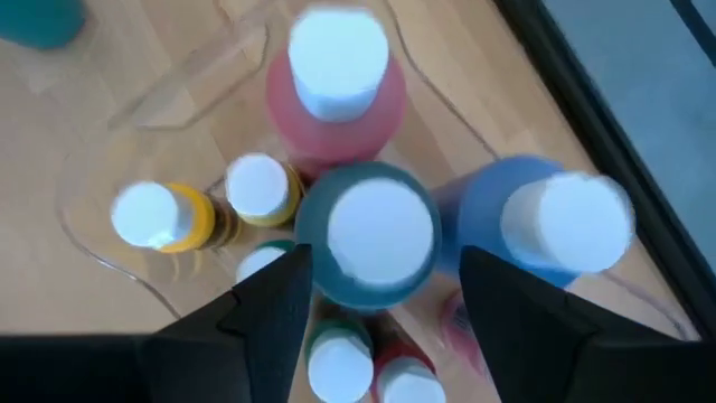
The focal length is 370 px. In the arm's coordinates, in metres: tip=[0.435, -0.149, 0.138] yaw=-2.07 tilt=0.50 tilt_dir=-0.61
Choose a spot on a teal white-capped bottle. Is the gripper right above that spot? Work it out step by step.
Teal white-capped bottle: pixel (375, 234)
Where the gripper would land: (390, 261)
Gap right in the image ≈ -0.005 m
Gap up in the image ≈ 0.009 m
Image right, in the arm's axes = (cos(yaw), sin(yaw)) = (cos(-2.07), sin(-2.07)) = (-0.479, -0.878)
Image up, in the arm's axes = (-sin(yaw), cos(yaw)) = (0.878, -0.479)
Move = gap right × image right + gap up × image up = -0.005 × (-0.479, -0.878) + 0.009 × (0.878, -0.479) = (0.010, 0.000) m
Goal = tip + move = (0.435, -0.149) + (0.010, 0.000) = (0.445, -0.149) m
Distance to move = √(0.010² + 0.000²) = 0.010 m
Lined up (within 0.02 m)? 0.010 < 0.02, so yes
